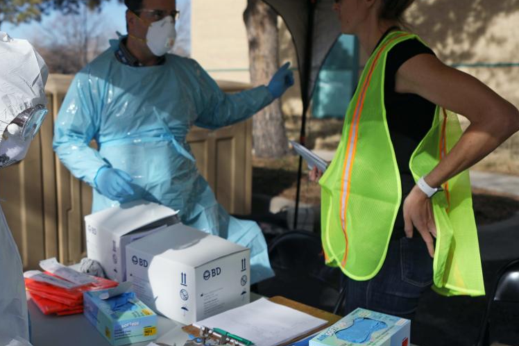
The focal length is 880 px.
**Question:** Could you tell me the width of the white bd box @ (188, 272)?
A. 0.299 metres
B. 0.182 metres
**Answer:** A. 0.299 metres

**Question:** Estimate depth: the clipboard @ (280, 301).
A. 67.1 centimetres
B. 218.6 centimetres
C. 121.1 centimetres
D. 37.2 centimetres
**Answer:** B. 218.6 centimetres

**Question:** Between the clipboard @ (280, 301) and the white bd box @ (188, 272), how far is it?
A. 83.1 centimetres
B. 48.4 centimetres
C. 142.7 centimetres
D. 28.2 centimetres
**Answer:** D. 28.2 centimetres

